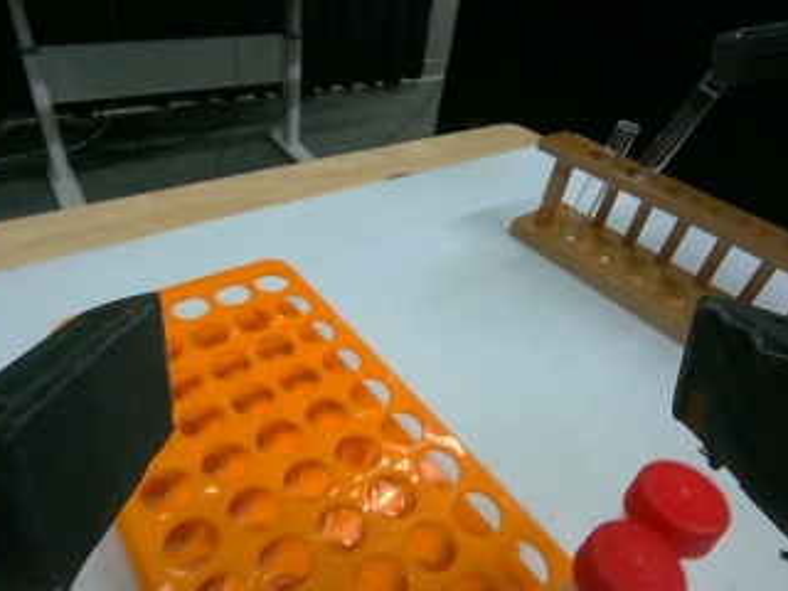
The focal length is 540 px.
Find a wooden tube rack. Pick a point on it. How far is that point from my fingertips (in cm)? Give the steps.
Where the fingertips would meet: pixel (417, 331), depth ≈ 11.4 cm
Wooden tube rack: pixel (634, 274), depth ≈ 39.6 cm
Ahead = object depth − fingertip depth = 39.6 − 11.4 = 28.2 cm
Right of the fingertips ≈ 18.5 cm
Down from the fingertips ≈ -2.4 cm
Straight-line distance = √(ahead² + right² + down²) = √(28.2² + 18.5² + (-2.4)²) = 33.8 cm
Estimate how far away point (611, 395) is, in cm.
31.8
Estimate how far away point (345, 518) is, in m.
0.191
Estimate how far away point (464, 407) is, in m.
0.297
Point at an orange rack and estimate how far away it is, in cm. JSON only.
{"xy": [316, 488], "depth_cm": 19.9}
